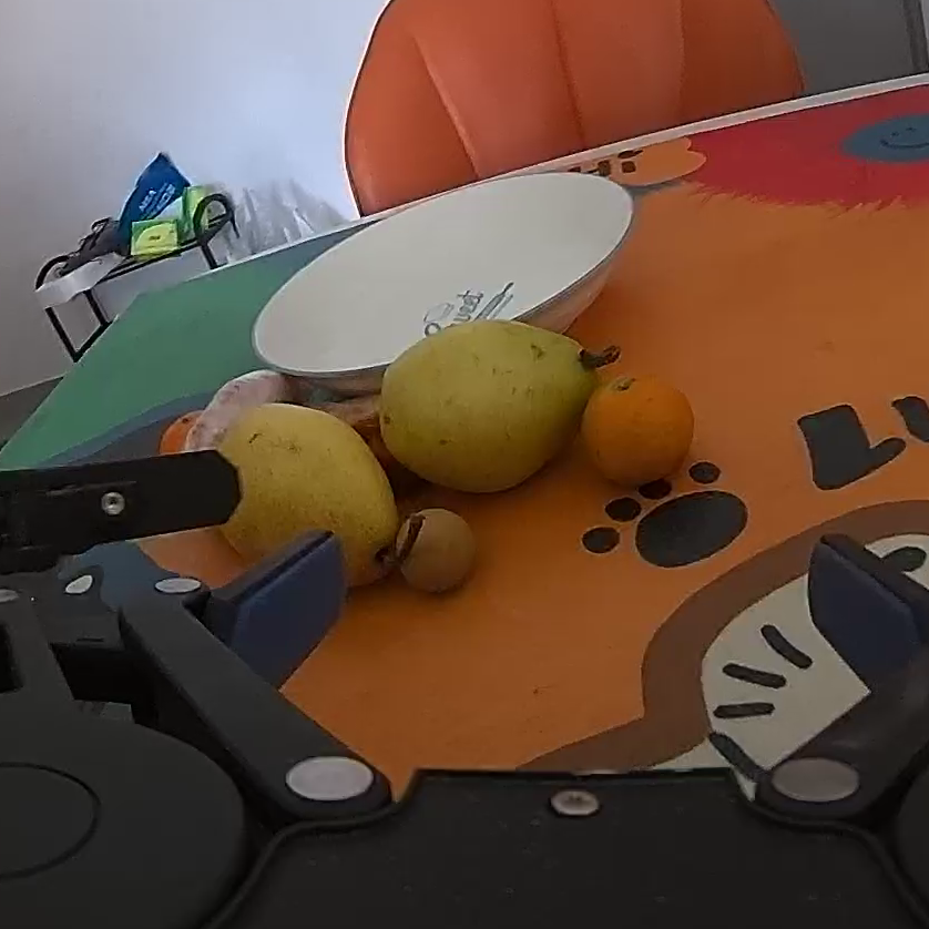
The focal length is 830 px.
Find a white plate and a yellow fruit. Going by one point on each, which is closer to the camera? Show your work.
White plate: pixel (523, 249), depth ≈ 45.5 cm
Yellow fruit: pixel (480, 405), depth ≈ 27.1 cm
Compare the depths: 27.1 < 45.5
Answer: yellow fruit
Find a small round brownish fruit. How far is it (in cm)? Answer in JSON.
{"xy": [437, 544], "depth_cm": 25.5}
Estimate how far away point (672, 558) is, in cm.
25.0
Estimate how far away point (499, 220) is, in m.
0.47
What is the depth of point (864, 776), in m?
0.06
